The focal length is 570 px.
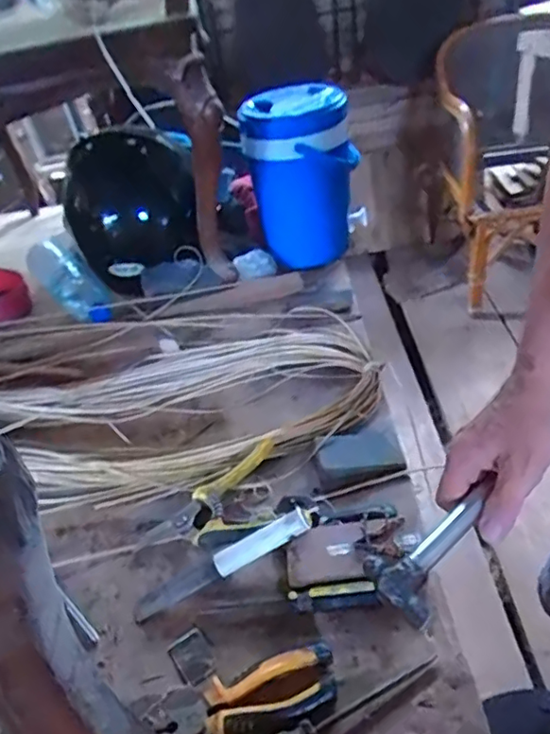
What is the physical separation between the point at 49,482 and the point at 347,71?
1.60 meters

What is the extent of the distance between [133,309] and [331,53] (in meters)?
1.35

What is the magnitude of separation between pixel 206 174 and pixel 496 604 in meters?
1.01

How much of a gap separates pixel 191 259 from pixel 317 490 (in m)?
0.45

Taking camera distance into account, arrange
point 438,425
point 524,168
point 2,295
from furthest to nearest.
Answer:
point 524,168, point 438,425, point 2,295

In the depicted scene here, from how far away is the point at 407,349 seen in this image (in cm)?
178.1

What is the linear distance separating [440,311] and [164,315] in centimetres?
121.3

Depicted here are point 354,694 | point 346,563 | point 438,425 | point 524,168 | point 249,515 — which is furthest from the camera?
point 524,168

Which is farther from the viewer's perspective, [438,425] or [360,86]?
[360,86]

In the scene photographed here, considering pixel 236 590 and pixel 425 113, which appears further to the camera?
pixel 425 113

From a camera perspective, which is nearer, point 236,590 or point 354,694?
point 354,694

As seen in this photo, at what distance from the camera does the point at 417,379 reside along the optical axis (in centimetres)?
170.0

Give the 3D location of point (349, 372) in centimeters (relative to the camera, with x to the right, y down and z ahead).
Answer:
(9.7, 0.7, 75.2)

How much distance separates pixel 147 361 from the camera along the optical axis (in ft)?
2.53

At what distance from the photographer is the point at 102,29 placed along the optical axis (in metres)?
0.71

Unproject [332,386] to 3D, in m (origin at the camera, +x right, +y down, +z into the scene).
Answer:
(0.074, 0.025, 0.737)

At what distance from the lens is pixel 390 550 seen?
0.53 m

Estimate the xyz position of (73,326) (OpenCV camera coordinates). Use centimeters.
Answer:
(-30.3, -6.0, 86.1)

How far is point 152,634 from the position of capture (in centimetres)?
52.8

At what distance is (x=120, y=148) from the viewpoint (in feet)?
2.73

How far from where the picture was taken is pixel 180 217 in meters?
0.93

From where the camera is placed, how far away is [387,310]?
1.93 m

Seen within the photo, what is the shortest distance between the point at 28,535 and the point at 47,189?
2395mm
